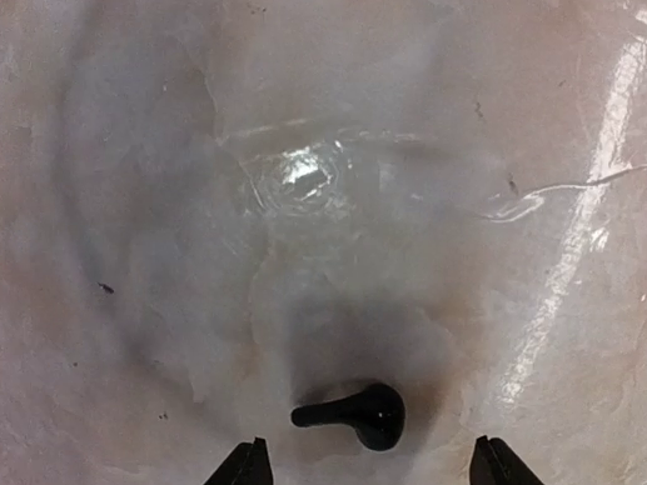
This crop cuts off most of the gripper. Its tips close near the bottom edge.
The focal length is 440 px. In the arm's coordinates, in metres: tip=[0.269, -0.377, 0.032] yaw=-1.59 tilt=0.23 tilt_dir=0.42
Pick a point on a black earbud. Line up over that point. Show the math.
Black earbud: pixel (372, 411)
Going straight down, the gripper lands at: (376, 410)
Gap right in the picture ≈ -0.001 m
Gap up in the picture ≈ -0.001 m
Picture right, in the arm's axes = (cos(yaw), sin(yaw)) = (cos(-1.59), sin(-1.59)) = (-0.019, -1.000)
Picture up, in the arm's axes = (-sin(yaw), cos(yaw)) = (1.000, -0.019)
Move = gap right × picture right + gap up × picture up = -0.001 × (-0.019, -1.000) + (-0.001) × (1.000, -0.019) = (-0.001, 0.001) m
Goal = tip + move = (0.269, -0.377) + (-0.001, 0.001) = (0.268, -0.376) m
Distance to move = √((-0.001)² + 0.001²) = 0.001 m
Lined up before moving (within 0.02 m)? 0.001 < 0.02, so yes
